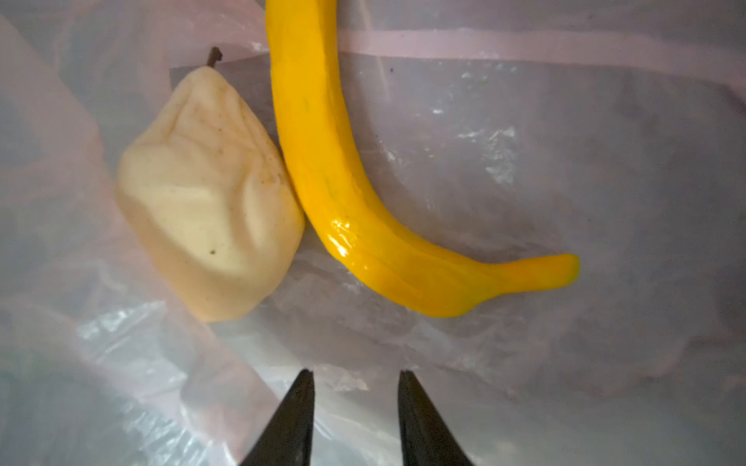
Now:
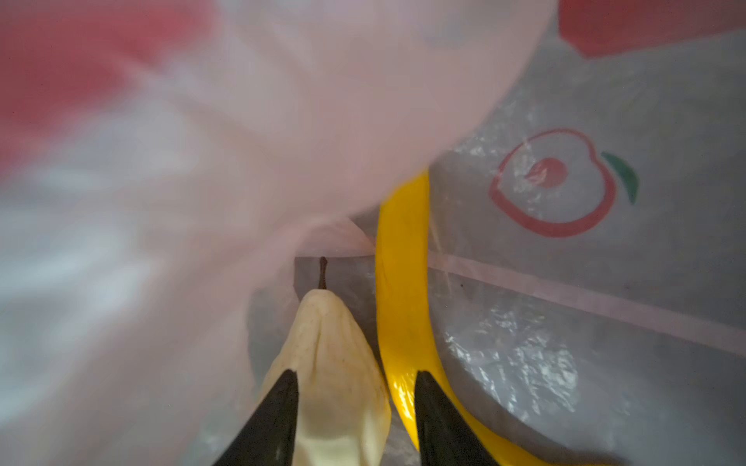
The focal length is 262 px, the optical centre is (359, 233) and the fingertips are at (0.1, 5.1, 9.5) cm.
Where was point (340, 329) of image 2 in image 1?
[220, 100]
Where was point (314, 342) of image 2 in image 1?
[178, 104]
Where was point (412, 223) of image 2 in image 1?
out of view
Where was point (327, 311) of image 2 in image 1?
[202, 81]
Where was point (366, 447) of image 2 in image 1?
[248, 220]
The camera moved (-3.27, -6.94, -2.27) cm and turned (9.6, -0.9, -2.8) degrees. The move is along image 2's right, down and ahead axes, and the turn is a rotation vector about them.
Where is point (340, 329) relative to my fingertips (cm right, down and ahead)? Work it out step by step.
Same point in image 1: (220, 100)
Lens distortion: small
With the camera's turn undone = (220, 100) rotated by (-9.6, 0.9, 2.8) degrees = (239, 146)
Disparity in y = 146 - 329 = -183 px
Pixels from centre = 146 - 233 = -87 px
Depth = (focal length × move down - pixels from centre × move ahead) / disparity = (262 × (-6.94) - (-87) × (-2.27)) / (-183) = (-1818.28 - 197.49) / (-183) = -2015.77 / (-183) = 11.0 cm
Right of the camera ≈ -0.8 cm
Down from the camera ≈ 3.8 cm
From the fingertips = (right, down, depth) - fingertips = (-0.8, 3.8, 11.0) - (0.1, 5.1, 9.5) = (-0.9, -1.3, 1.5) cm
Between the fingers? no
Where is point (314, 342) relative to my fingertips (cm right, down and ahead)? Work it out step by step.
Same point in image 1: (178, 104)
Lens distortion: small
With the camera's turn undone = (178, 104) rotated by (-9.6, 0.9, 2.8) degrees = (201, 148)
Disparity in y = 148 - 342 = -194 px
Pixels from centre = 148 - 233 = -85 px
Depth = (focal length × move down - pixels from centre × move ahead) / disparity = (262 × (-6.94) - (-85) × (-2.27)) / (-194) = (-1818.28 - 192.95) / (-194) = -2011.23 / (-194) = 10.4 cm
Right of the camera ≈ -1.8 cm
Down from the camera ≈ 4.1 cm
From the fingertips = (right, down, depth) - fingertips = (-1.8, 4.1, 10.4) - (0.1, 5.1, 9.5) = (-1.9, -1.0, 0.9) cm
Between the fingers? maybe
